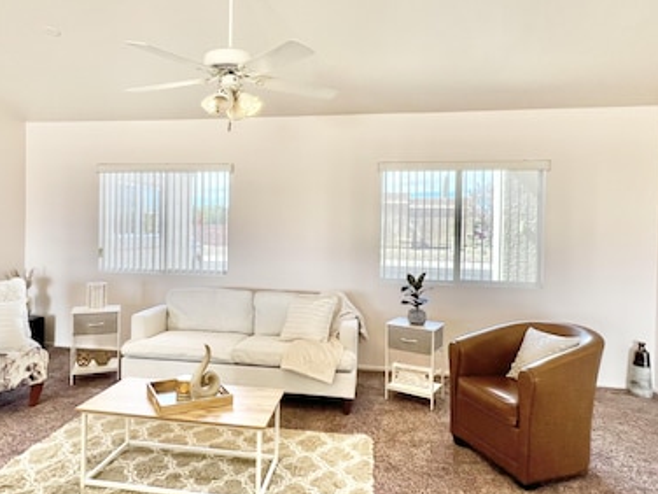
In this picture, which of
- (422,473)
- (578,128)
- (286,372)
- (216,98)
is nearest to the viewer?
(216,98)

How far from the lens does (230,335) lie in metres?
4.09

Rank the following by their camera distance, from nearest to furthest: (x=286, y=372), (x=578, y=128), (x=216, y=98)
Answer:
(x=216, y=98)
(x=286, y=372)
(x=578, y=128)

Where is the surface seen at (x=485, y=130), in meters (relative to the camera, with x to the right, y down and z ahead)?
(1.50, -1.15, 4.41)

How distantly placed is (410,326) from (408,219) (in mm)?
1178

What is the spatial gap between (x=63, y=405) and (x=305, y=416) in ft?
6.40

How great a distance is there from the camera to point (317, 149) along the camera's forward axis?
15.1 ft

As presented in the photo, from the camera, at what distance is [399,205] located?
4514mm

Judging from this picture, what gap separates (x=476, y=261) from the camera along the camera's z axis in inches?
175

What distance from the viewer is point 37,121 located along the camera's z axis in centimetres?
484

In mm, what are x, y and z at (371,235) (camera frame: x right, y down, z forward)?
(413, -128, 4563)

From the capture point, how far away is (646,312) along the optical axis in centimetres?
434

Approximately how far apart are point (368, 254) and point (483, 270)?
112cm

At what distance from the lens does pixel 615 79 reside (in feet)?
12.3

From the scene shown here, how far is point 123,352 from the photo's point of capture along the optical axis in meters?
3.73

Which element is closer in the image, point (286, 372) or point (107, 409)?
point (107, 409)

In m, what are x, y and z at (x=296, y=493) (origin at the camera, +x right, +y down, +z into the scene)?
(-0.19, 1.34, 2.47)

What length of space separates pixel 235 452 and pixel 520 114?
3.85 meters

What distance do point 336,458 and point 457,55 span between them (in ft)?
9.81

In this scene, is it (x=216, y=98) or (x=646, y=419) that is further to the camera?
(x=646, y=419)

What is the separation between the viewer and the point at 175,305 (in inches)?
168

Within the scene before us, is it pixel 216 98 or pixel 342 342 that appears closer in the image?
pixel 216 98

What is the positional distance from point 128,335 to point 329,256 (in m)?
2.42
